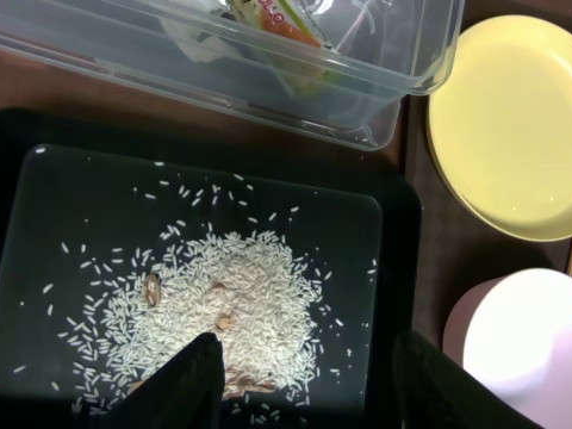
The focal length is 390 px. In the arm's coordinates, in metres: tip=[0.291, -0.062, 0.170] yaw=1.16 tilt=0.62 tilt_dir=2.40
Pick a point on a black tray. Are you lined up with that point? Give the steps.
Black tray: at (28, 194)
Spot straight below the gripper: (244, 296)
Offset right in the image ≈ -0.138 m
Offset up in the image ≈ 0.064 m
Image right, in the arm's axes = (cos(yaw), sin(yaw)) = (cos(1.16), sin(1.16)) = (0.399, 0.917)
Image up, in the arm's axes = (-sin(yaw), cos(yaw)) = (-0.917, 0.399)
Move = offset right · image right + offset up · image up = -0.138 · (0.399, 0.917) + 0.064 · (-0.917, 0.399) = (-0.114, -0.101) m
Target = tip + move = (0.291, -0.062) + (-0.114, -0.101) = (0.177, -0.163) m
Length of the move = √((-0.114)² + (-0.101)²) = 0.152 m
Lined up (within 0.02 m)? 0.152 ≥ 0.02, so no
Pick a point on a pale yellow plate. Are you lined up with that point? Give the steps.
Pale yellow plate: at (528, 120)
Spot straight below the gripper: (244, 296)
Offset right in the image ≈ 0.235 m
Offset up in the image ≈ 0.145 m
Image right, in the arm's axes = (cos(yaw), sin(yaw)) = (cos(1.16), sin(1.16)) = (0.399, 0.917)
Image up, in the arm's axes = (-sin(yaw), cos(yaw)) = (-0.917, 0.399)
Move = offset right · image right + offset up · image up = 0.235 · (0.399, 0.917) + 0.145 · (-0.917, 0.399) = (-0.039, 0.273) m
Target = tip + move = (0.291, -0.062) + (-0.039, 0.273) = (0.252, 0.211) m
Length of the move = √((-0.039)² + 0.273²) = 0.276 m
Lined up (within 0.02 m)? 0.276 ≥ 0.02, so no
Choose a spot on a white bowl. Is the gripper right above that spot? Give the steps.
White bowl: at (528, 340)
Spot straight below the gripper: (244, 296)
Offset right in the image ≈ 0.222 m
Offset up in the image ≈ -0.035 m
Image right, in the arm's axes = (cos(yaw), sin(yaw)) = (cos(1.16), sin(1.16)) = (0.399, 0.917)
Image up, in the arm's axes = (-sin(yaw), cos(yaw)) = (-0.917, 0.399)
Move = offset right · image right + offset up · image up = 0.222 · (0.399, 0.917) + (-0.035) · (-0.917, 0.399) = (0.121, 0.190) m
Target = tip + move = (0.291, -0.062) + (0.121, 0.190) = (0.412, 0.128) m
Length of the move = √(0.121² + 0.190²) = 0.225 m
Lined up (within 0.02 m)? 0.225 ≥ 0.02, so no
